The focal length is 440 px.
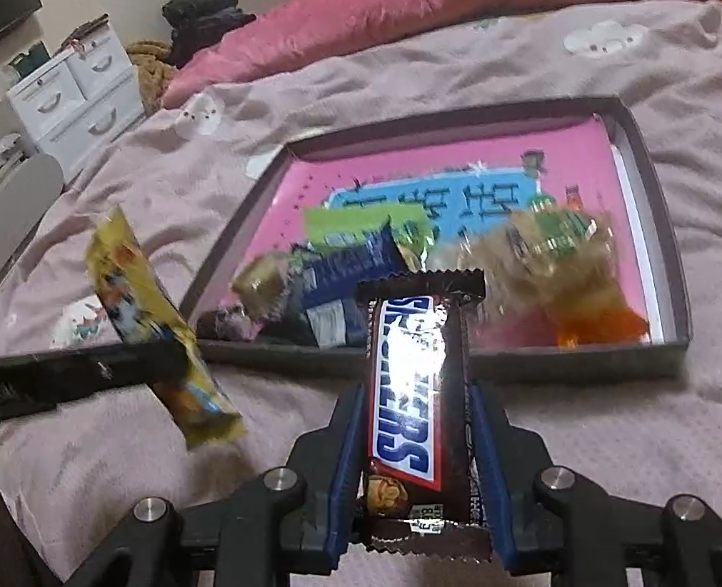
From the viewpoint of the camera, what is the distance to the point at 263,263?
0.298 metres

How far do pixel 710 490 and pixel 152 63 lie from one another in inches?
78.15

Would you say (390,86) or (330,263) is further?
(390,86)

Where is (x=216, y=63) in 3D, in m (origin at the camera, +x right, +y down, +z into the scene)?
(-0.291, -0.435, 0.730)

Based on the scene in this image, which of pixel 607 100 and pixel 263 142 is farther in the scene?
pixel 263 142

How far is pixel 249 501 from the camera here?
0.074m

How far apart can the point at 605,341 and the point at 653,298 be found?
47 millimetres

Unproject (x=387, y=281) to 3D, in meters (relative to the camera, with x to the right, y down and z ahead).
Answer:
(0.008, -0.004, 0.138)

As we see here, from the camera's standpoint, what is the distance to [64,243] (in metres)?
0.497

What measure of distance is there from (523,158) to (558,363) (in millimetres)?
188

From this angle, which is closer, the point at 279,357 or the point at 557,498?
the point at 557,498

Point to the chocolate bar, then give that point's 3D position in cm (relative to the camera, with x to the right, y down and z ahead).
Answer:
(419, 390), at (1.5, 2.5, 11.1)

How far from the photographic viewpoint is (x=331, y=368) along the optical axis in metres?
0.227

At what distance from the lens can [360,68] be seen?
50.3cm

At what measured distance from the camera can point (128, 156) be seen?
1.890 ft

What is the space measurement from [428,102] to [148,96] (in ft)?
4.955

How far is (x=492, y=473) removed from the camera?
0.269ft

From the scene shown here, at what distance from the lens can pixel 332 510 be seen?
0.247 feet
